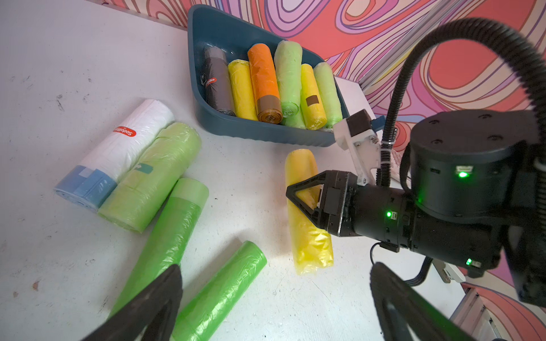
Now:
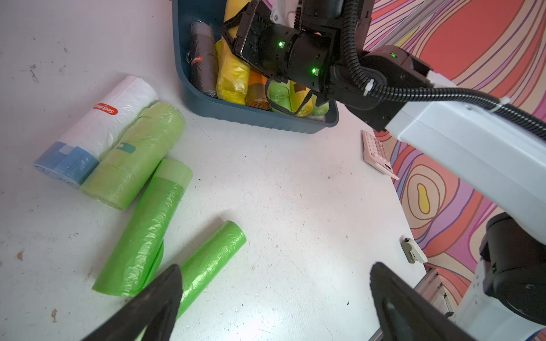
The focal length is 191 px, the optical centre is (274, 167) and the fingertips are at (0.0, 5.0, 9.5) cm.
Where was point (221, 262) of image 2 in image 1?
[241, 287]
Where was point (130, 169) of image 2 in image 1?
[148, 190]
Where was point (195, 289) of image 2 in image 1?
[215, 320]
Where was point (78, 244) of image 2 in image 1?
[94, 271]
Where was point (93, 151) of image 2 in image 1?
[112, 173]
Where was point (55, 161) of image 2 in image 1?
[75, 185]
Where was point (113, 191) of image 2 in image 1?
[130, 213]
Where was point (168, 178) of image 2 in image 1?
[185, 198]
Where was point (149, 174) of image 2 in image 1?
[166, 194]
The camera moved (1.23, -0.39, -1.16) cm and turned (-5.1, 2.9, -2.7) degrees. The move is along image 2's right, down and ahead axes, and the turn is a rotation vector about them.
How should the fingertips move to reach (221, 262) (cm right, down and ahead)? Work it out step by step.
In image 1: (241, 287)
Lens distortion: small
With the camera's turn undone = (241, 287) rotated by (5.1, -2.9, 2.7) degrees = (228, 264)
Shift in x = 228 - 221 = 7 px, too small to triangulate
Estimated depth ~ 24.9 cm
Right of the camera ~ -6.9 cm
Down from the camera ~ 11.6 cm
Offset = (right, down, depth) - fingertips = (-6.9, 11.6, 24.9) - (0.0, 5.0, 9.5) = (-6.9, 6.6, 15.4) cm
Between the fingers? no
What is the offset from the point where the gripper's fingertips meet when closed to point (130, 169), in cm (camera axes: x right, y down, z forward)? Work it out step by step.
In image 1: (148, 190)
Lens distortion: small
With the camera's turn undone = (148, 190) rotated by (5.1, -2.9, 2.7) degrees = (134, 167)
Shift in x = 134 - 130 = 4 px, too small to triangulate
Estimated depth ~ 21.6 cm
Right of the camera = (x - centre x) * depth / focal length = (130 - 274) * 21.6 / 191 = -16.3 cm
Down from the camera = (y - centre y) * depth / focal length = (169 - 167) * 21.6 / 191 = 0.2 cm
Offset = (right, down, depth) - fingertips = (-16.3, 0.2, 21.6) - (0.0, 5.0, 9.5) = (-16.3, -4.8, 12.1) cm
Between the fingers? no
